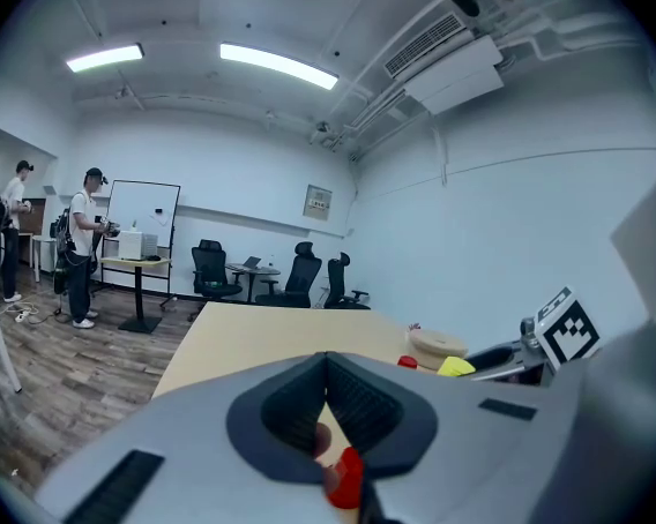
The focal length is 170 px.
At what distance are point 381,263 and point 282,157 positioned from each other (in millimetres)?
2296

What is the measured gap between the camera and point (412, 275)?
1872 mm

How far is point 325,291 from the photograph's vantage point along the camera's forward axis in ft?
10.302

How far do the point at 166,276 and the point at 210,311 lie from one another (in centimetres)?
231.1

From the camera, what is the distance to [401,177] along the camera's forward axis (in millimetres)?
2164

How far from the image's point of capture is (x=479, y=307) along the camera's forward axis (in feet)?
3.896

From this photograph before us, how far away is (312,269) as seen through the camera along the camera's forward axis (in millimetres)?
2022

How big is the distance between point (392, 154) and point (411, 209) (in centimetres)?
105.1

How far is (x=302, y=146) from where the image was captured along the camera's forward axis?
2684 millimetres

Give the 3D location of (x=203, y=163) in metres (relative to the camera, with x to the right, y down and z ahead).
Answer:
(-1.854, -1.515, 2.096)

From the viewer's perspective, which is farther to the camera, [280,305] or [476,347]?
[280,305]

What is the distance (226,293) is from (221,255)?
732 millimetres

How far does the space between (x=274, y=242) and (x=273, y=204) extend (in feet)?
2.011

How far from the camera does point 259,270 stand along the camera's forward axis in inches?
86.68

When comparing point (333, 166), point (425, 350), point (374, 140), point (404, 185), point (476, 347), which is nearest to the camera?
point (425, 350)

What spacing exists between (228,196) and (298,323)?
2.466 m

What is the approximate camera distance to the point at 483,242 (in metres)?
1.229

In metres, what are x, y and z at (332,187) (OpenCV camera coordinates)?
(0.078, -1.332, 2.988)

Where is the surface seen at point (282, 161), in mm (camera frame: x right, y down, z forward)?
(-732, -1663, 2587)

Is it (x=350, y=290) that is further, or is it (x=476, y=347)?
(x=350, y=290)

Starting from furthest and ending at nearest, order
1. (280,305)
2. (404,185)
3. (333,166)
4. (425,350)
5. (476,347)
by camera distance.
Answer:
1. (333,166)
2. (404,185)
3. (280,305)
4. (476,347)
5. (425,350)

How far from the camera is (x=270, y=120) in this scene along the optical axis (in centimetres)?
213.7

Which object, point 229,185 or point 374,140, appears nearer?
point 229,185
